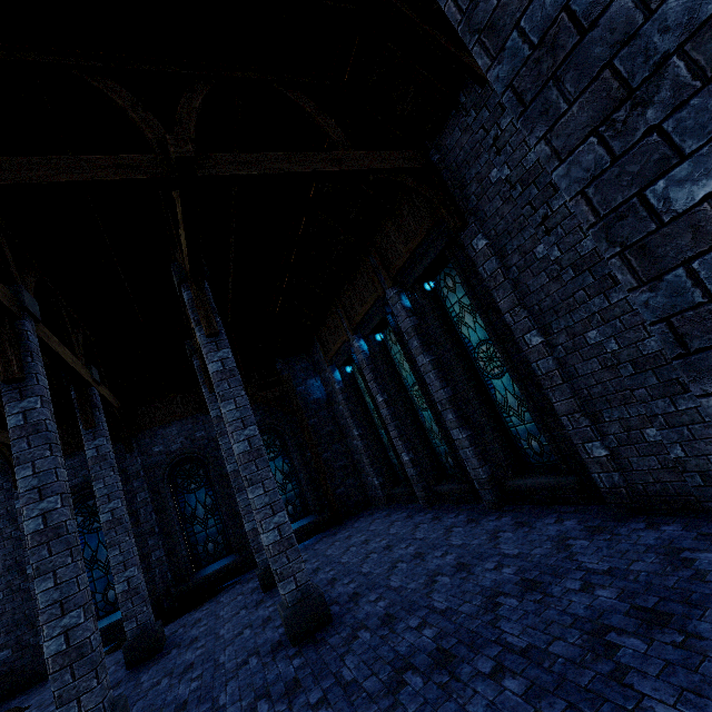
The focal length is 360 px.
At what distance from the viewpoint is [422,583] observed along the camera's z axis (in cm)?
594

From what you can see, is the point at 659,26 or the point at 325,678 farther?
the point at 325,678

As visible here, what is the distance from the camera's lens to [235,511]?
12875 millimetres

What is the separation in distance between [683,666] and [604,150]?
3.76 meters

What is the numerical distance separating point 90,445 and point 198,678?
601 centimetres

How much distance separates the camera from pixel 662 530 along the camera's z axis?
180 inches

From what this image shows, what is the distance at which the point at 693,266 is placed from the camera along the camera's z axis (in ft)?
4.96

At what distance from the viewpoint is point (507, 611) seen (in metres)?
4.28

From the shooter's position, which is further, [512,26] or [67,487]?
[67,487]

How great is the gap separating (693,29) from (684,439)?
489cm

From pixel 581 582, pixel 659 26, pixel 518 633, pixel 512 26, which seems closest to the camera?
pixel 659 26

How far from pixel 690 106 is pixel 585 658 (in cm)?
415

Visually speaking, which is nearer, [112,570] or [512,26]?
[512,26]

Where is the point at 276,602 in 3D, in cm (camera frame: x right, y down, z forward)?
(-180, 558, 806)

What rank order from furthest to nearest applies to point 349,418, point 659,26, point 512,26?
1. point 349,418
2. point 512,26
3. point 659,26

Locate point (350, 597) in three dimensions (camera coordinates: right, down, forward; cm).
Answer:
(-9, 447, 658)

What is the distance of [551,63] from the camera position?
1773 mm

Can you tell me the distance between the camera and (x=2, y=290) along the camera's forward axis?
5.67m

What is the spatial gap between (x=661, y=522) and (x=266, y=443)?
12.5m

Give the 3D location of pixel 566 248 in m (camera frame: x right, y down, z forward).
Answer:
(3.05, -1.55, 5.16)

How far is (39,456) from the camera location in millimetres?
5500

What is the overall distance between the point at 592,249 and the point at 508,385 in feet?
10.5

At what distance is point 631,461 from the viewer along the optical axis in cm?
516
